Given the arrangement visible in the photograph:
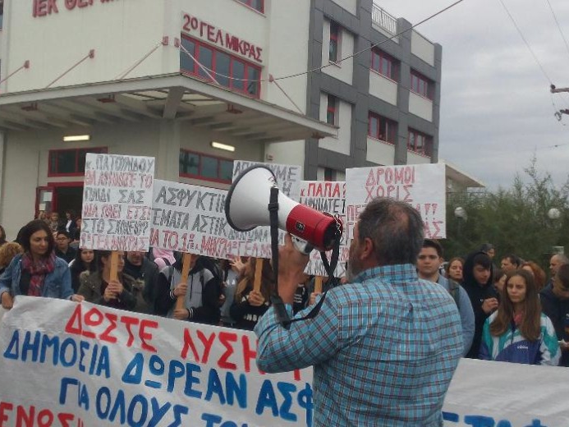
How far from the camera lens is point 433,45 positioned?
32597mm

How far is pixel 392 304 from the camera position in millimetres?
2156

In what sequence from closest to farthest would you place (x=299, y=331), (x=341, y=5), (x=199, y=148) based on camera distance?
(x=299, y=331), (x=199, y=148), (x=341, y=5)

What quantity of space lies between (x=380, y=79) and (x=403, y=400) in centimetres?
2658

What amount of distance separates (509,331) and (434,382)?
2992 millimetres

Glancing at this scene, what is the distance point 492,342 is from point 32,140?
59.7 ft

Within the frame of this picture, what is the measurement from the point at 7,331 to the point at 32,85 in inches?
630

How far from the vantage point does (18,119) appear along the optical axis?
19.7m

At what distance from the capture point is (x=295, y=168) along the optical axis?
6.49m

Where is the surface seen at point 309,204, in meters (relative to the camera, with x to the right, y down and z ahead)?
(0.24, -0.09, 6.85)

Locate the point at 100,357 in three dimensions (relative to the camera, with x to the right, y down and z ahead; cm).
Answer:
(-123, 97, 481)

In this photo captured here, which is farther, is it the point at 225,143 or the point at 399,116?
the point at 399,116

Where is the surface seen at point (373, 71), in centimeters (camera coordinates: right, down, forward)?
(332, -534, 2734)

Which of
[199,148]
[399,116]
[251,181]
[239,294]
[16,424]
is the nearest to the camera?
[251,181]

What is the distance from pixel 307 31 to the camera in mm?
22739

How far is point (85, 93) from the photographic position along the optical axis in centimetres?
1638

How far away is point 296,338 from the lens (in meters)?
2.13

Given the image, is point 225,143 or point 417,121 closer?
point 225,143

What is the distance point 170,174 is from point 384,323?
54.4 feet

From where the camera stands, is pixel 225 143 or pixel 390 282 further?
pixel 225 143

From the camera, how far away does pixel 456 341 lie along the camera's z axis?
234 centimetres

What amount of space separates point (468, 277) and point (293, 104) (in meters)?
15.8

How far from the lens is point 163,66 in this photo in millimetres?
17452
